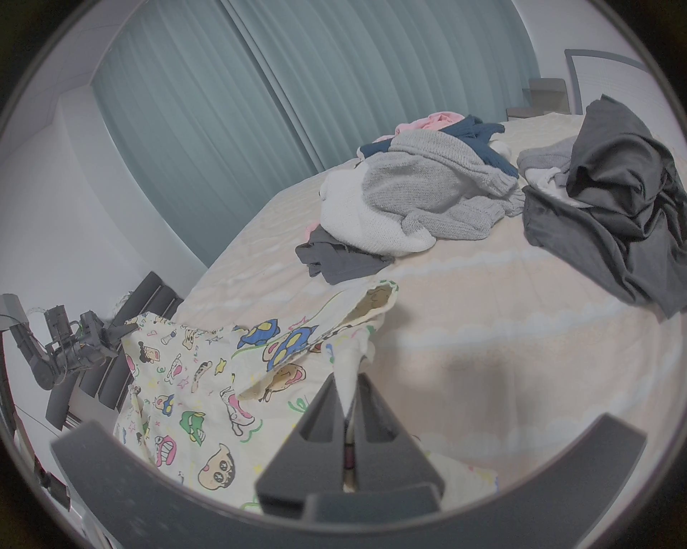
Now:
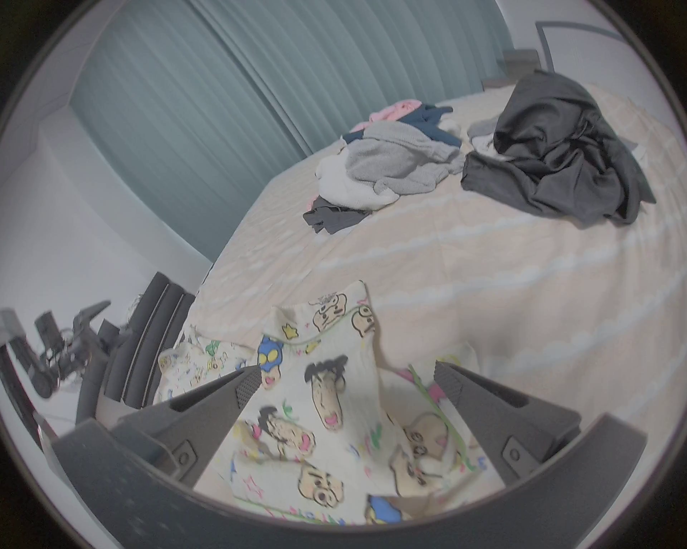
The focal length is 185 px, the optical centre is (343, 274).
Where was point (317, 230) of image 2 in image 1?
[312, 272]
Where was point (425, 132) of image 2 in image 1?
[478, 151]
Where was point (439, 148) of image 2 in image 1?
[497, 177]
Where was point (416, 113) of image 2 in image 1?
[463, 126]
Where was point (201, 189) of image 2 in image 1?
[206, 194]
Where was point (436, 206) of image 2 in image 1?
[496, 268]
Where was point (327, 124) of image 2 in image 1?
[343, 140]
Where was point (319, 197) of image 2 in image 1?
[319, 228]
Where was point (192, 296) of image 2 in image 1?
[179, 304]
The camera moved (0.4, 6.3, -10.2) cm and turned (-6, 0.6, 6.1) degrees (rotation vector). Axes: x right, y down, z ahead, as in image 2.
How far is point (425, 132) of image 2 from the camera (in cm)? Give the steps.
Same point in image 1: (478, 151)
Lens distortion: too large to triangulate
Estimated depth: about 26.0 cm
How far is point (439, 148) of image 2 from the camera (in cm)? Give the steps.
Same point in image 1: (497, 177)
Lens distortion: too large to triangulate
Estimated depth: about 25.3 cm
